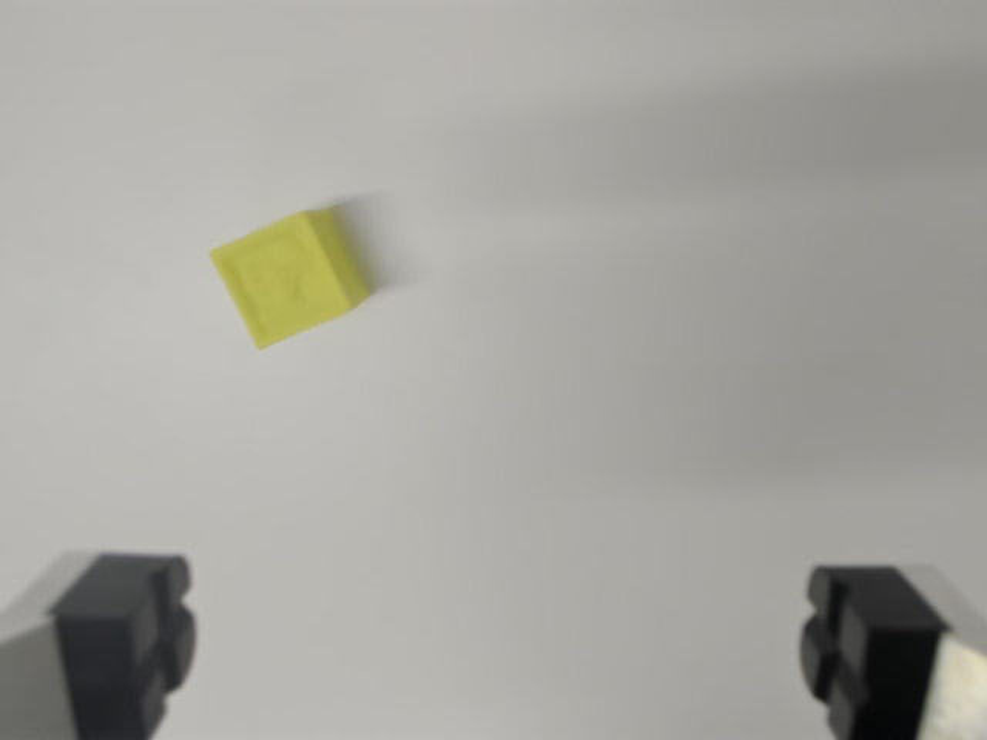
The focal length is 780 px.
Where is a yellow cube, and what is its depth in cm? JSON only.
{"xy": [289, 276], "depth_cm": 39.5}
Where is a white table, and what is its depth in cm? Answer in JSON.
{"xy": [648, 401], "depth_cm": 45.4}
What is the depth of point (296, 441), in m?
0.468
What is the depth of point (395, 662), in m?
0.499
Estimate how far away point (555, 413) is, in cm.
45.8
